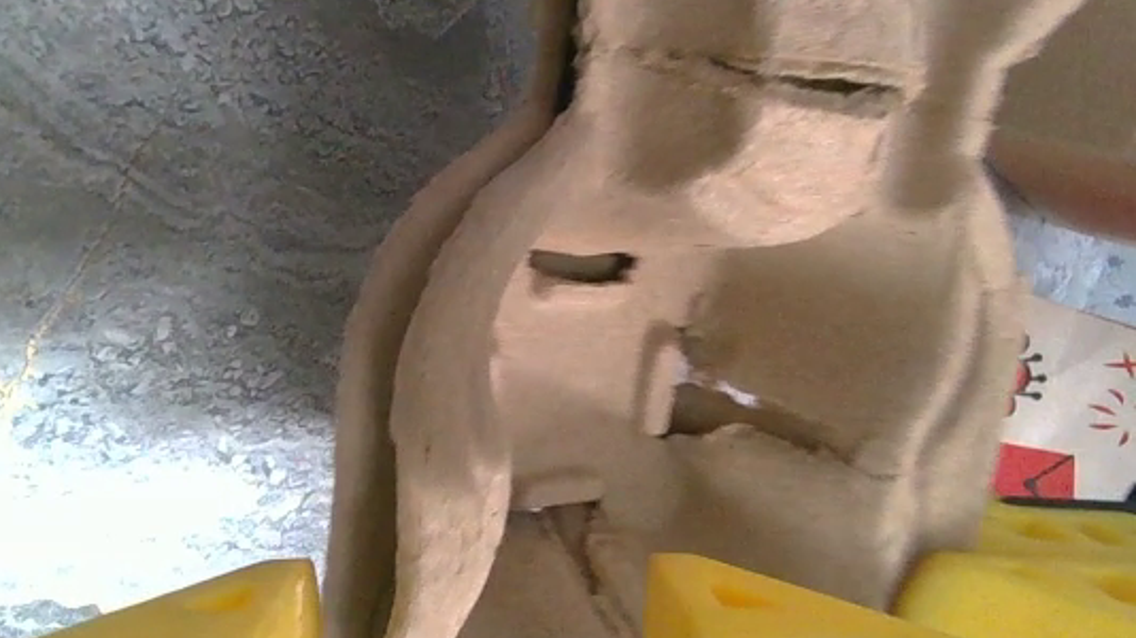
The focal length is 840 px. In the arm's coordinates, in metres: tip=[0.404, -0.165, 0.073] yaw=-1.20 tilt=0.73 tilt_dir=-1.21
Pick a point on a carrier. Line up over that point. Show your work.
Carrier: at (711, 203)
Where the gripper would land: (233, 390)
Gap right in the image ≈ 0.032 m
Gap up in the image ≈ 0.040 m
Image right, in the arm's axes = (cos(yaw), sin(yaw)) = (cos(-1.20), sin(-1.20)) = (0.362, -0.932)
Image up, in the arm's axes = (-sin(yaw), cos(yaw)) = (0.932, 0.362)
Move = gap right × image right + gap up × image up = 0.032 × (0.362, -0.932) + 0.040 × (0.932, 0.362) = (0.049, -0.015) m
Goal = tip + move = (0.404, -0.165) + (0.049, -0.015) = (0.453, -0.180) m
Length of the move = √(0.049² + (-0.015)²) = 0.051 m
Already lined up (within 0.02 m)? 0.051 ≥ 0.02, so no
